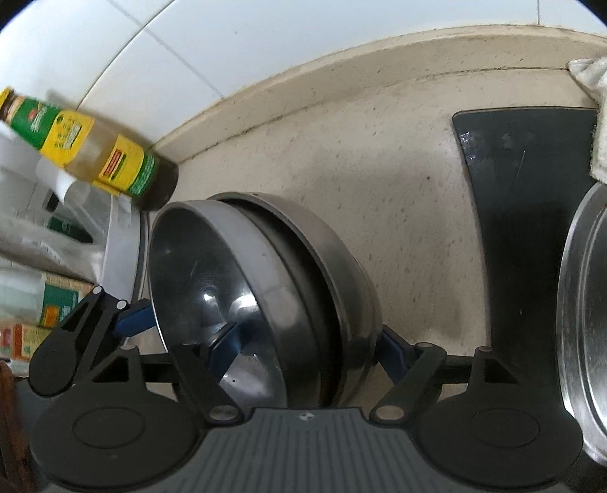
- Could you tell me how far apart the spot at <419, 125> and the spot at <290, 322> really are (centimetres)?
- 19.4 centimetres.
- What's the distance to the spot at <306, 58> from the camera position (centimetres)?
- 20.9 centimetres.
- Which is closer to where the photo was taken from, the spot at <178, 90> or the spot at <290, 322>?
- The spot at <290, 322>.
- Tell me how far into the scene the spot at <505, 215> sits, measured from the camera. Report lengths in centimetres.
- 14.3 centimetres.
